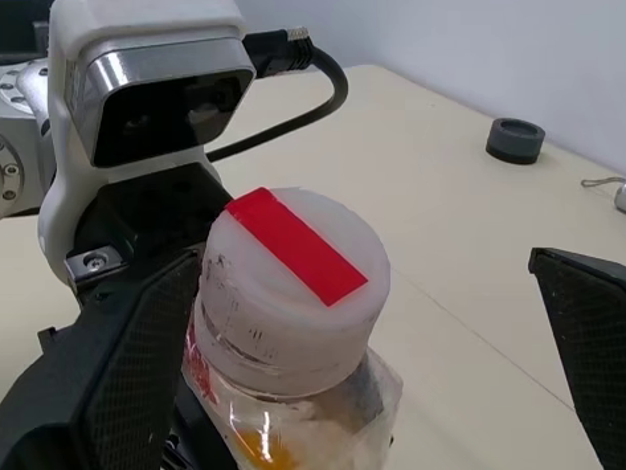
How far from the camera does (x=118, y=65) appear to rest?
116mm

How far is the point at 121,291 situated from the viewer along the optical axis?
0.078 m

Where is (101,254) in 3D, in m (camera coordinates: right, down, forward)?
(-0.066, 0.006, 0.163)

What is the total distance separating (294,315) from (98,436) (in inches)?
1.87

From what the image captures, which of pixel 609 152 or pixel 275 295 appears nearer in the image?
pixel 275 295

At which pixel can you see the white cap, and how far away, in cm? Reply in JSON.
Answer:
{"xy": [293, 281], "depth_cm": 10.7}

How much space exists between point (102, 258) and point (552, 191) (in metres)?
0.535

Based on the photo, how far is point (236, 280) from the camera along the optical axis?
0.107m

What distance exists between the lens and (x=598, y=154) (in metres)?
0.648

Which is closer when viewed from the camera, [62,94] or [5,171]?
[62,94]

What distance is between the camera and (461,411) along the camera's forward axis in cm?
31.5

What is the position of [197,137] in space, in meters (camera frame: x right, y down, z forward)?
(-0.037, -0.031, 0.165)

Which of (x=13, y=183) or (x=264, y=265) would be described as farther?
(x=13, y=183)

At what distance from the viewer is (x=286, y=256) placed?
0.111 metres

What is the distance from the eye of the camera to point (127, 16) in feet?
0.387

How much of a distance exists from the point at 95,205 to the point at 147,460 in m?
0.114

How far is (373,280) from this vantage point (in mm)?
112

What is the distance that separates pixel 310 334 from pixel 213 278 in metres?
0.024
